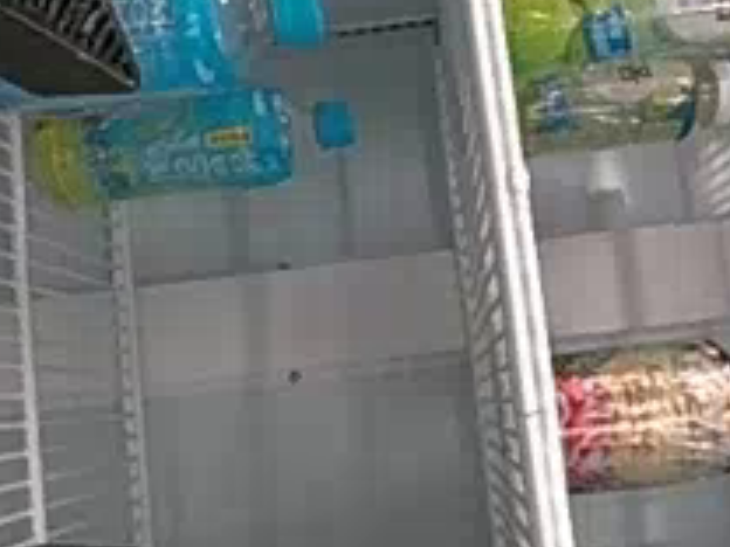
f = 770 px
So how much further back is the spot at (440, 362) than the spot at (103, 173), then? A rough figure will do.
123 millimetres

The spot at (429, 127) is further than the spot at (559, 475) by how much? A rough figure will do.
396 millimetres

For this image, determine the depth of the spot at (447, 36). A rough figure will do.
564 millimetres

Depth reading at the spot at (408, 352)? A rough figure will do.
624 millimetres

